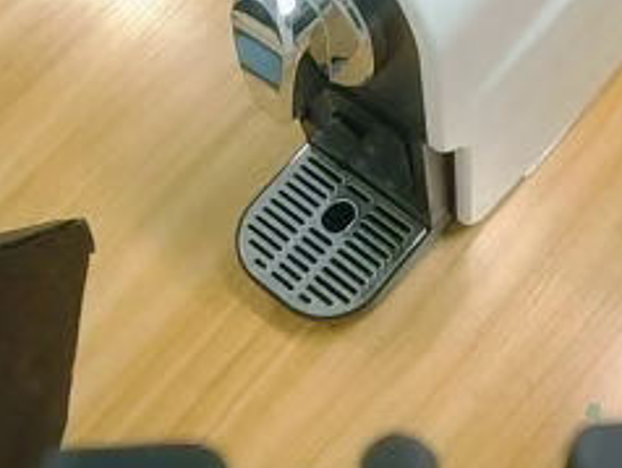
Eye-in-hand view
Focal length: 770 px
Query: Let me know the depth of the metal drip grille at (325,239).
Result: About 39.2 centimeters from the camera.
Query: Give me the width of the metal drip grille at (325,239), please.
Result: About 8.2 centimeters, judging by the image.
